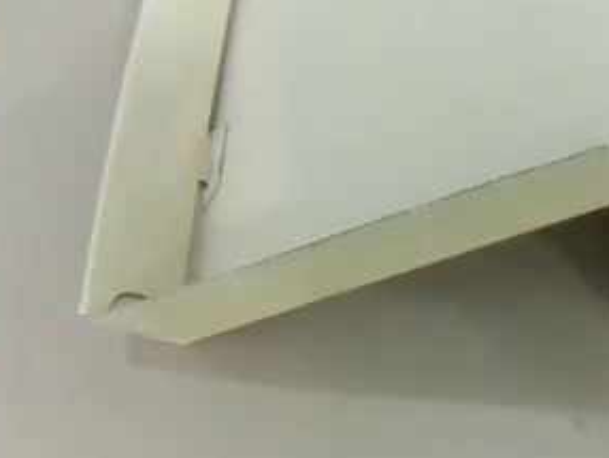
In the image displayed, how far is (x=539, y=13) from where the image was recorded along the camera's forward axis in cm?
21.2

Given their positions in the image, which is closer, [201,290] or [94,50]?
[201,290]

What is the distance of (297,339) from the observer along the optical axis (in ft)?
0.978

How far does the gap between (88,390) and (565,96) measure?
0.742 feet

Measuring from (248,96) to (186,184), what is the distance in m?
0.050

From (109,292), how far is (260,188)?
0.075 metres

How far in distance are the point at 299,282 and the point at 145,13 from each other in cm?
17.8

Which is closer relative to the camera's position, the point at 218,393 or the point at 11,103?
the point at 218,393

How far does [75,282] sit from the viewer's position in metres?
0.342

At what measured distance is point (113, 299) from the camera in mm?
295

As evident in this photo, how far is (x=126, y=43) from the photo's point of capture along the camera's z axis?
39.9 cm

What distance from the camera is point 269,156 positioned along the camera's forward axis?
12.68 inches

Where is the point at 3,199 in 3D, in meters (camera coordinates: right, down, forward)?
(-0.155, -0.018, 0.379)

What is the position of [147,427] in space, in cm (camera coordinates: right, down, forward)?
(-6.4, 7.8, 30.1)

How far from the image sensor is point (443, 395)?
272 millimetres

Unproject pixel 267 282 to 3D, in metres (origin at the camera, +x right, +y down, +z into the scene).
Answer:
(-0.011, 0.016, 0.235)

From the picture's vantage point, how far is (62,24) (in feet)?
1.388

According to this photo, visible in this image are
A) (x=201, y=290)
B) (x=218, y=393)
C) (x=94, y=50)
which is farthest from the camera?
(x=94, y=50)

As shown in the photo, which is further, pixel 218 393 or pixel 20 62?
pixel 20 62

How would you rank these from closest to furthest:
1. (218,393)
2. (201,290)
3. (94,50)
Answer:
(201,290) → (218,393) → (94,50)

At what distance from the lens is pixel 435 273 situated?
0.293 metres

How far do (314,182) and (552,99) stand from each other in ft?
0.372

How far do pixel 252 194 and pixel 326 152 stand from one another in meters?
0.049
